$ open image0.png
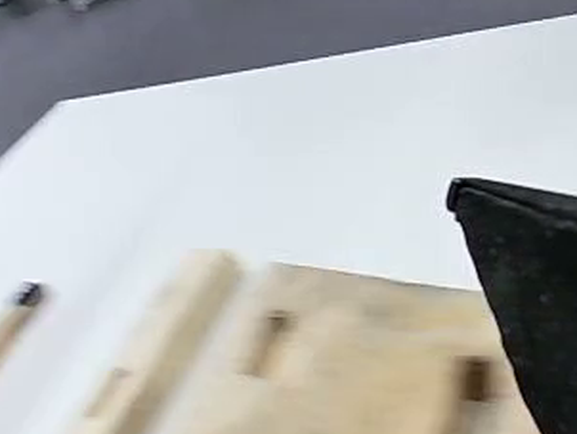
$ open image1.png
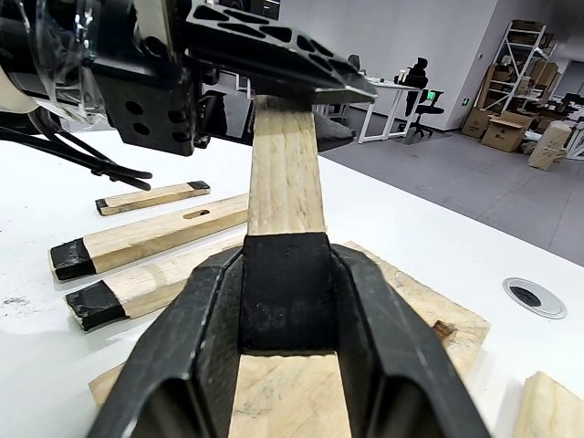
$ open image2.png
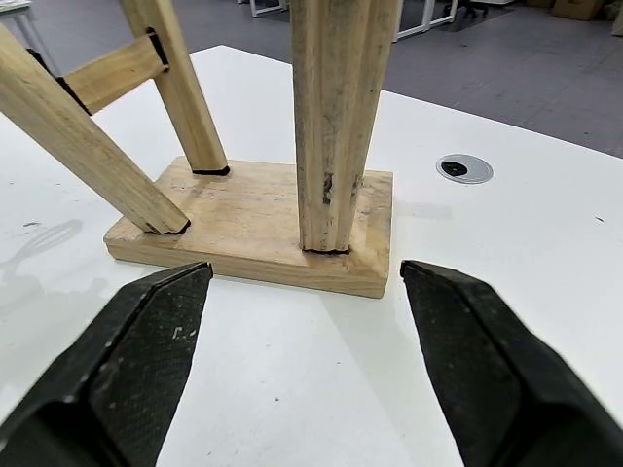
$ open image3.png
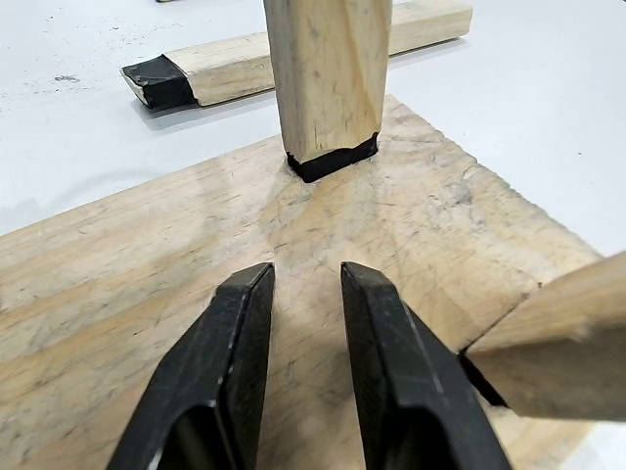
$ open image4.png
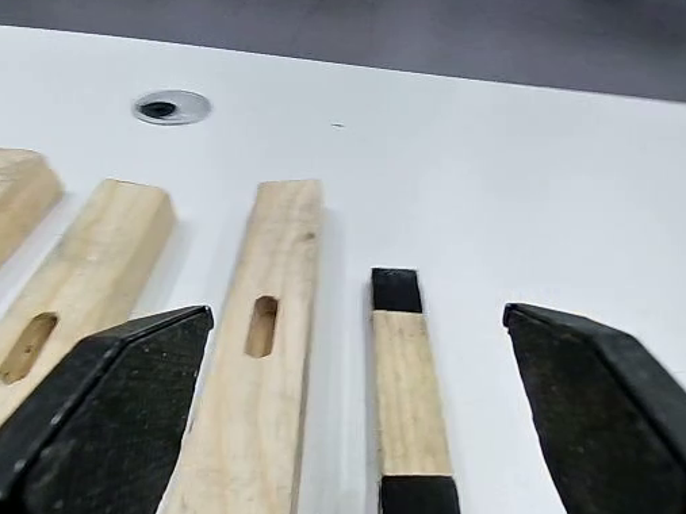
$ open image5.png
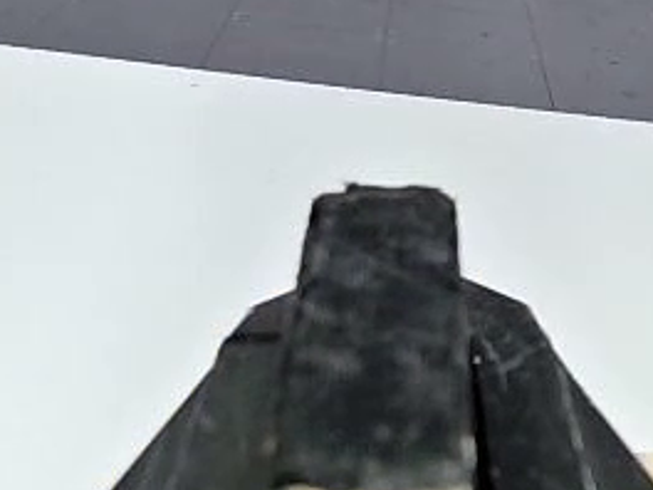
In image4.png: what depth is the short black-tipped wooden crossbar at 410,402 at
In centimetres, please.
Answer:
Approximately 14.7 centimeters
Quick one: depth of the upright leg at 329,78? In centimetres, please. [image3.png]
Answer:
Approximately 11.1 centimeters
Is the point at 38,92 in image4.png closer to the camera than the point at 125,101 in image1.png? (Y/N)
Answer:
N
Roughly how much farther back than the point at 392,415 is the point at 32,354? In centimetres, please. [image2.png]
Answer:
Approximately 4.0 centimeters
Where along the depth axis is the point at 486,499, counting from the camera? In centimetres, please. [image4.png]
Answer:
Approximately 13.5 centimeters
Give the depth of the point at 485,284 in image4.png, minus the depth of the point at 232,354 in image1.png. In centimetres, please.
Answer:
14.2 centimeters
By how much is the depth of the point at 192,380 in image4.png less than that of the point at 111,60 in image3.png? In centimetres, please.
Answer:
11.6 centimeters
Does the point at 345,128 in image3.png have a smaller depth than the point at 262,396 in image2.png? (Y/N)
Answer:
Y
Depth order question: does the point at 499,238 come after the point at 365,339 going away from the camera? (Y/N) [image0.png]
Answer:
N
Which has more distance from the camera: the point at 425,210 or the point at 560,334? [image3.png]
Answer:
The point at 425,210
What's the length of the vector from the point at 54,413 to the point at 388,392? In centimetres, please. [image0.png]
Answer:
Approximately 21.0 centimeters
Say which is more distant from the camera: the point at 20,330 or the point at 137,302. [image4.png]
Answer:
The point at 137,302
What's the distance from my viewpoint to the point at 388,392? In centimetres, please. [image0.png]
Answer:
Approximately 24.4 centimeters
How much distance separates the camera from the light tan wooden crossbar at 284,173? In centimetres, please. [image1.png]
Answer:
Approximately 10.6 centimeters
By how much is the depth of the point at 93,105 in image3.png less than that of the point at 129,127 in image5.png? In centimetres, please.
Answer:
19.3 centimeters
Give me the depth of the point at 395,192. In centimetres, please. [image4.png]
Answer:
Approximately 26.8 centimeters
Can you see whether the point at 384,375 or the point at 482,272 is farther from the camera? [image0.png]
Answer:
The point at 384,375
